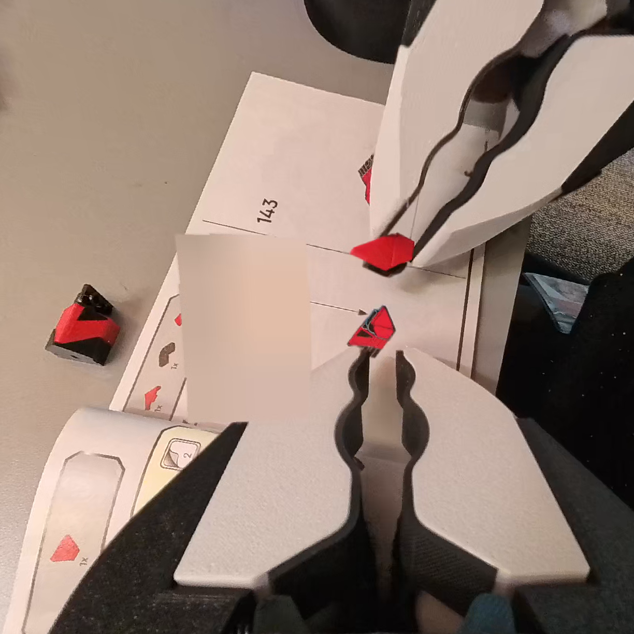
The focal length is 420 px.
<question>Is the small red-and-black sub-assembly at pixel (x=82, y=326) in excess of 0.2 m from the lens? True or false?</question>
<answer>False</answer>
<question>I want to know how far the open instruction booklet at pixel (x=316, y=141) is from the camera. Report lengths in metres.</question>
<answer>0.216 m</answer>
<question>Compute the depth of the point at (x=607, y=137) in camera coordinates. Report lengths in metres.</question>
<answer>0.129 m</answer>
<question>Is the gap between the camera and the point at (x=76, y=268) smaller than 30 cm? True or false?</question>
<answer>True</answer>
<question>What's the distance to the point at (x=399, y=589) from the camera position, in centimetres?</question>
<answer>12.1 cm</answer>
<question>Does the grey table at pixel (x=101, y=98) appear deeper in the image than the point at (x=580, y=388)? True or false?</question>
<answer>True</answer>
